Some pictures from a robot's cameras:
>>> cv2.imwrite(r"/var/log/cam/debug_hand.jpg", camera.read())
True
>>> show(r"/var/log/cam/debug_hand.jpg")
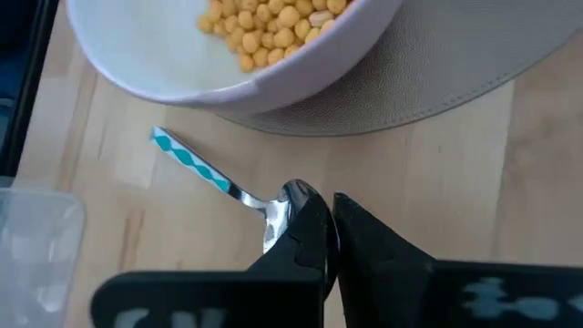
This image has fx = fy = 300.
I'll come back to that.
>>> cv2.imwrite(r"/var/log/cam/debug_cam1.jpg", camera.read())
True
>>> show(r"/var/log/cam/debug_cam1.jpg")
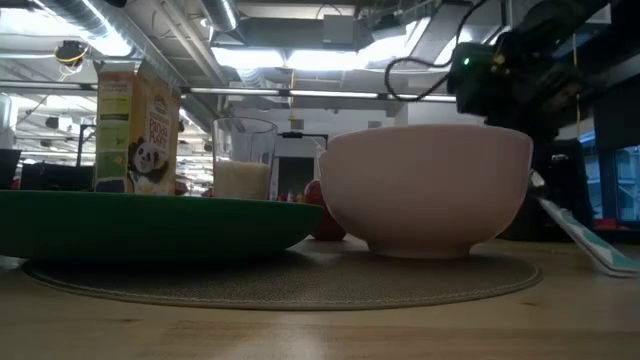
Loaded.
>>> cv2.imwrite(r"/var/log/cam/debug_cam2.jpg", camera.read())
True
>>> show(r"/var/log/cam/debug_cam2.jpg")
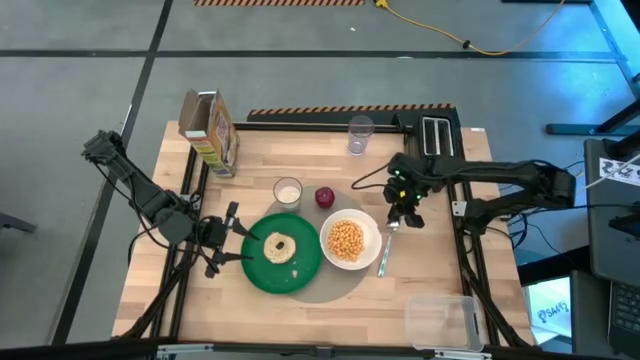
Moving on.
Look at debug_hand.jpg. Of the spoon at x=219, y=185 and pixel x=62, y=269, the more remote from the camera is pixel x=62, y=269.
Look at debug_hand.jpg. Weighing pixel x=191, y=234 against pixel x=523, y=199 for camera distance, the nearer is pixel x=523, y=199.
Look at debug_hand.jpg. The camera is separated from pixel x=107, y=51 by 14.7 cm.
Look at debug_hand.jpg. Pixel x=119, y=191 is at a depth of 24.6 cm.
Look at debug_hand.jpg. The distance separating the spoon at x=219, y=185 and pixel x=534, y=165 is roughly 18.9 cm.
